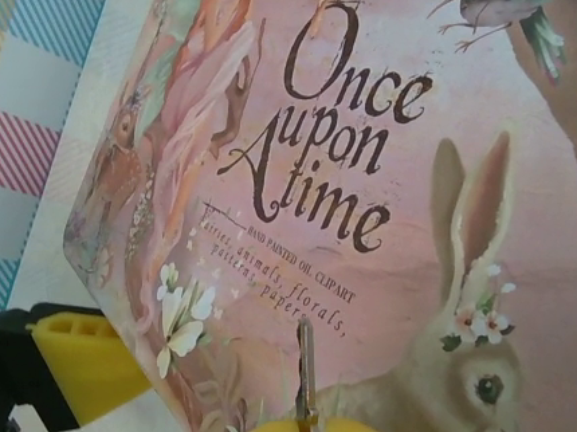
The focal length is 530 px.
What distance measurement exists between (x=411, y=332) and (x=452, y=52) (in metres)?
0.055

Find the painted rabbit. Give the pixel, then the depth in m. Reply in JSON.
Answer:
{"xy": [468, 357], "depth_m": 0.083}

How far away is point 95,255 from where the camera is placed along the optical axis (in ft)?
0.711

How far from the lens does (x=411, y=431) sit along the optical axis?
0.088m

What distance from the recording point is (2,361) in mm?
230

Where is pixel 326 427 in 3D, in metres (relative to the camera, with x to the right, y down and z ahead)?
(0.006, 0.035, 0.084)

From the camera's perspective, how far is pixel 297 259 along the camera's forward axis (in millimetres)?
123

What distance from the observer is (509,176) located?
87 mm

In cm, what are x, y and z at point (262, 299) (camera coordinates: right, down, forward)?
(-0.6, 2.1, 13.0)

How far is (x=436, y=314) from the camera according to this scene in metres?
0.090

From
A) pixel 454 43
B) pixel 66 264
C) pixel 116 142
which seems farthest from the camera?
pixel 66 264

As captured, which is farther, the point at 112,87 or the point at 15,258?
the point at 15,258

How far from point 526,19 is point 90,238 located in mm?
189

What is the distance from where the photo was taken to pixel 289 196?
13.3 cm

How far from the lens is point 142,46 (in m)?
0.237

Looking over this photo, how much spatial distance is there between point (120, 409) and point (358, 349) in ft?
0.965

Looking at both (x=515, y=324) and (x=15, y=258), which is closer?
(x=515, y=324)

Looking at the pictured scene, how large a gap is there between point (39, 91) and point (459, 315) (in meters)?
0.684
